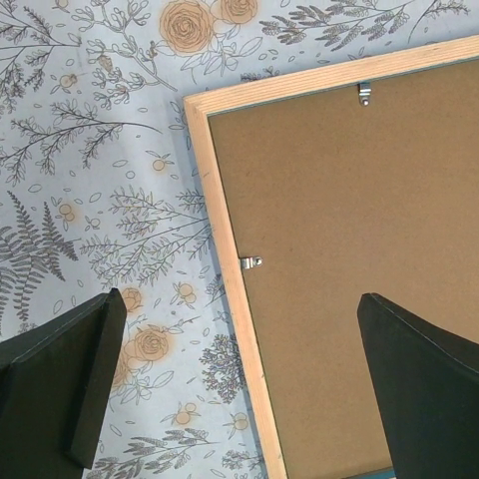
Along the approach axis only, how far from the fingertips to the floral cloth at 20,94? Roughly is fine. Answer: 20 cm
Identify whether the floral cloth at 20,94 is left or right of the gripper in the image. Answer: Left
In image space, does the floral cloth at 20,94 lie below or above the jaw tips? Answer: Above
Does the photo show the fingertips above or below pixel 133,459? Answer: Above
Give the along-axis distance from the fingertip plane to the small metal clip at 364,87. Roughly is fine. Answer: 21 cm
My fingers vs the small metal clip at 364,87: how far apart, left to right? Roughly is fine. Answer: Right: 9 cm
